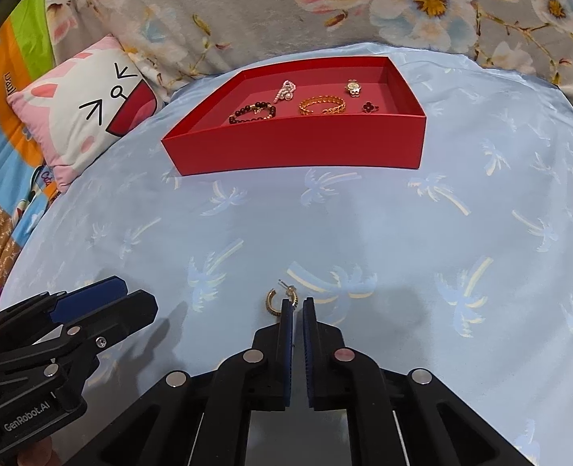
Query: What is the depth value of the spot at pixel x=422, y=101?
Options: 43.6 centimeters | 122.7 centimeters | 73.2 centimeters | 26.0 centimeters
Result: 26.0 centimeters
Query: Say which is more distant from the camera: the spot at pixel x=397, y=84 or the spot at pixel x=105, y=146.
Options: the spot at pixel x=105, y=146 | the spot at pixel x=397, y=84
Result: the spot at pixel x=105, y=146
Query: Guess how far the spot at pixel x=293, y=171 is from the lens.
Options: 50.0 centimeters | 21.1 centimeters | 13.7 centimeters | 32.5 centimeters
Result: 21.1 centimeters
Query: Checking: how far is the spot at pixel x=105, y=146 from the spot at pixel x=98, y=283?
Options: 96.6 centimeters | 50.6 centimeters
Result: 50.6 centimeters
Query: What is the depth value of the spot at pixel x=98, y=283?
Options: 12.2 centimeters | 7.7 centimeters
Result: 12.2 centimeters
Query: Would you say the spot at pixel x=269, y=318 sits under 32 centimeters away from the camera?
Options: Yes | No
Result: Yes
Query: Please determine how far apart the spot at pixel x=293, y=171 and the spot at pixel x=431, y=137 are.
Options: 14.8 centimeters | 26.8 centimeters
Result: 14.8 centimeters
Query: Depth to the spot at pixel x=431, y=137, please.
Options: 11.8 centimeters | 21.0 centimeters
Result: 21.0 centimeters
